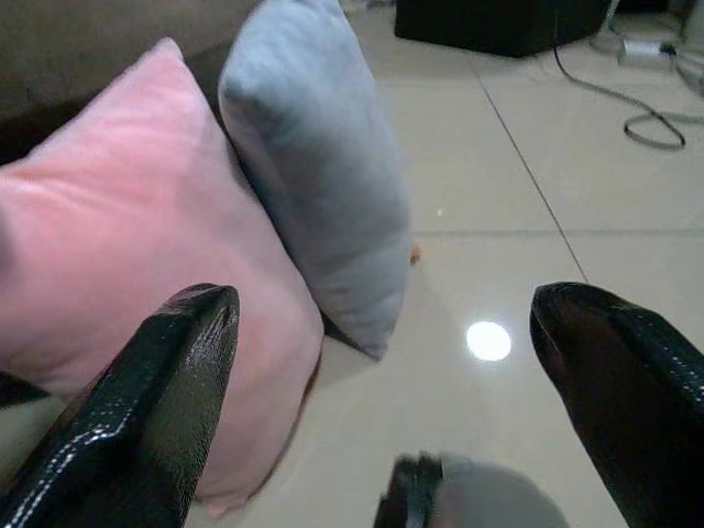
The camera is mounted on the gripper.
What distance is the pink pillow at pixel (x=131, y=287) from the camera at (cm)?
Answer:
That's 28.3 cm.
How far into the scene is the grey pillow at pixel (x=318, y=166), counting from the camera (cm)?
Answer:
I'd estimate 37.9 cm.
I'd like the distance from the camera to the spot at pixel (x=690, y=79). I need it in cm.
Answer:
Depth: 112.6 cm.
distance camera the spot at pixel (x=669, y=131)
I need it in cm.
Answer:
It's 95.0 cm away.
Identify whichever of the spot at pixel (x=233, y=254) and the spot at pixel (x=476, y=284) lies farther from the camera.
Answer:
The spot at pixel (x=476, y=284) is the farther one.
